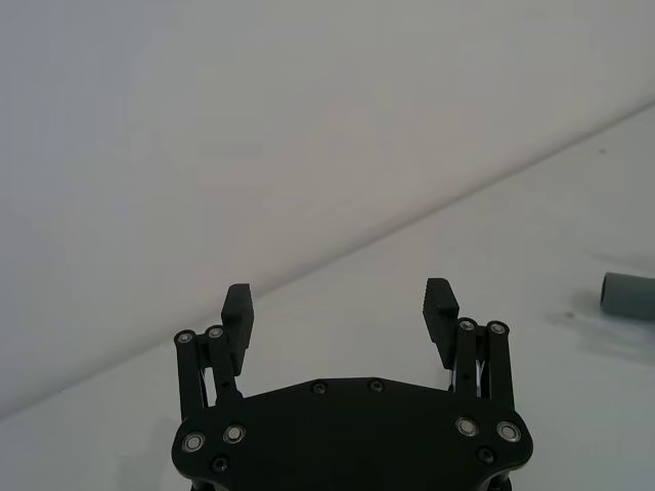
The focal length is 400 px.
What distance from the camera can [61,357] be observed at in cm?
29.7

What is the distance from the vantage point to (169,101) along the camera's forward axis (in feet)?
0.93

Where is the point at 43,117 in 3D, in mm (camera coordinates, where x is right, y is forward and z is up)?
(-178, 249, 76)

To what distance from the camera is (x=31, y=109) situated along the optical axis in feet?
0.81

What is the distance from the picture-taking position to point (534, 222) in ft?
1.27

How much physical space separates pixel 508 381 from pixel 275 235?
25.7cm

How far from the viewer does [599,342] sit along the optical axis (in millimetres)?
257

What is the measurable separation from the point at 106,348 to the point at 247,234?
14.0 cm

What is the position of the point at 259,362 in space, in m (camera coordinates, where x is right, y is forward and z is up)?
(-0.046, 0.267, -0.082)

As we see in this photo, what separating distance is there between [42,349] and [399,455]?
0.977 ft

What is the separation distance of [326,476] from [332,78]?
31.5cm

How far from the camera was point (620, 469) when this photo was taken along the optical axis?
19.1 centimetres

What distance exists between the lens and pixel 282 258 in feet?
1.19

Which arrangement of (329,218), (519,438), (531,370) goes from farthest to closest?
(329,218), (531,370), (519,438)

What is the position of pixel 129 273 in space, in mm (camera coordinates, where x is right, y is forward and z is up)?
(-149, 300, -26)

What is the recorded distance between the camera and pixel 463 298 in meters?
0.30

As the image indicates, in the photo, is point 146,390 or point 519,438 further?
point 146,390

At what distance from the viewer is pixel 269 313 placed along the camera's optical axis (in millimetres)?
311

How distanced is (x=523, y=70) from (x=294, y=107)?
0.29m

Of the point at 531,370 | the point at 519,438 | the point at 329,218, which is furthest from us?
the point at 329,218

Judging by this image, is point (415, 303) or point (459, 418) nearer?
point (459, 418)

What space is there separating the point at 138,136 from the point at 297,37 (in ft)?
0.47

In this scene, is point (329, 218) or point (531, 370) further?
point (329, 218)
